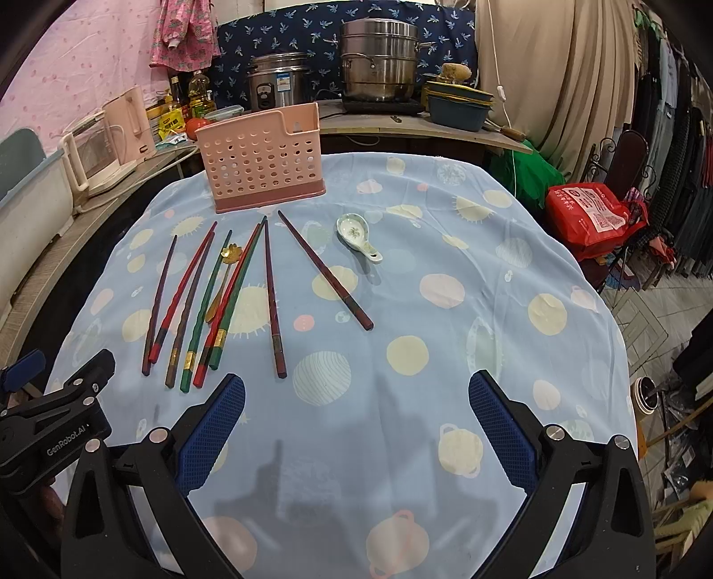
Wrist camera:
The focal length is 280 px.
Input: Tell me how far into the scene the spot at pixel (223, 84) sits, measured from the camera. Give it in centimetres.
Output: 91.2
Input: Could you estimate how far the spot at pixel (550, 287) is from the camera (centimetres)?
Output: 25.3
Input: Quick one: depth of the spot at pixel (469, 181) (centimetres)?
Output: 42.0
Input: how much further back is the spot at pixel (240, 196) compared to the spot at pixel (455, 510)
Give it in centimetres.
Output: 25.1
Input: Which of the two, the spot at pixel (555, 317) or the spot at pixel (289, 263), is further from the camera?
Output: spot at pixel (289, 263)
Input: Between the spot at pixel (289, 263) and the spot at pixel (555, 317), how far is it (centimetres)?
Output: 29.1
